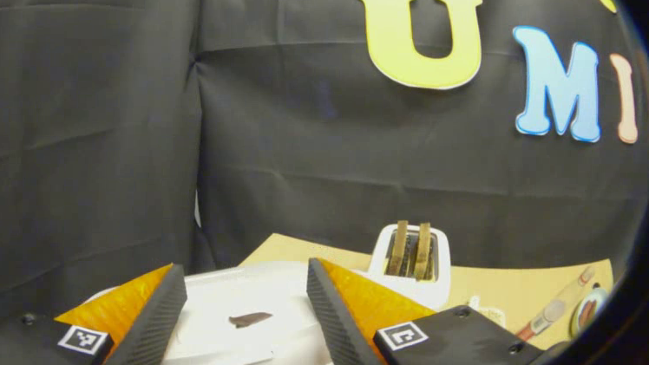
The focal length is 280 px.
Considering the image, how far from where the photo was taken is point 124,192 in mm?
664

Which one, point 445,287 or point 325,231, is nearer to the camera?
point 445,287

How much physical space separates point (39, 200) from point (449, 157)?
107.5 cm

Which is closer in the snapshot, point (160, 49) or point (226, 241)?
point (160, 49)

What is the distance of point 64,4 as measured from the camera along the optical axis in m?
0.313

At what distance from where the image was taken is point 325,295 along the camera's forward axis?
0.129m

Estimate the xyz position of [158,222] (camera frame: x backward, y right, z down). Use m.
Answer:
(-0.798, -0.540, 0.171)

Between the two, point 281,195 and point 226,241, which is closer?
point 281,195

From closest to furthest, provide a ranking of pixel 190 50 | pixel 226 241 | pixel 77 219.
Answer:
pixel 77 219 < pixel 190 50 < pixel 226 241

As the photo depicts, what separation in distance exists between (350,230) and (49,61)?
993 millimetres

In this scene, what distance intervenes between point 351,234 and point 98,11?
1.052 m

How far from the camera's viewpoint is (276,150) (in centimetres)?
81.2

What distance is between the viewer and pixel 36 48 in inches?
11.73

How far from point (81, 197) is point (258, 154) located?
21.96 inches

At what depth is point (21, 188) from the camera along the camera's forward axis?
0.364m

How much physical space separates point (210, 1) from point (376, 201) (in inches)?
36.78

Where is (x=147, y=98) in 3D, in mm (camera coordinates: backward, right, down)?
(-664, -517, -280)

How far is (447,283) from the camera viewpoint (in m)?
0.377

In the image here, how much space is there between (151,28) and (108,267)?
0.894 metres

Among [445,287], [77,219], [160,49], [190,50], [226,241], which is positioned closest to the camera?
[445,287]

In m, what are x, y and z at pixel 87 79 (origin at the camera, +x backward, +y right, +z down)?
(-0.470, -0.600, -0.294)

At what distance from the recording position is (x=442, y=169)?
698mm

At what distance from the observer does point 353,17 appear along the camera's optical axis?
2.050 feet
